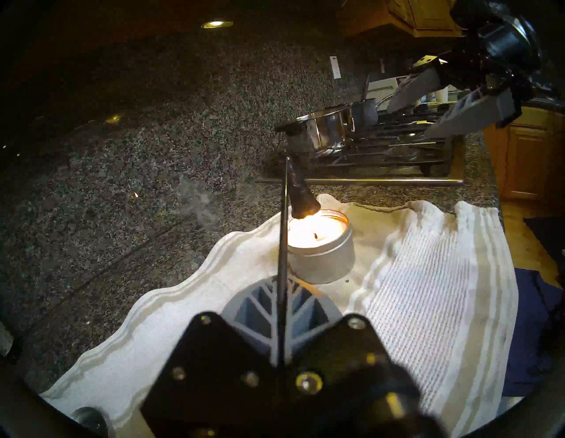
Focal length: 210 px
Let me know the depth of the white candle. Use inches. 9.9 in
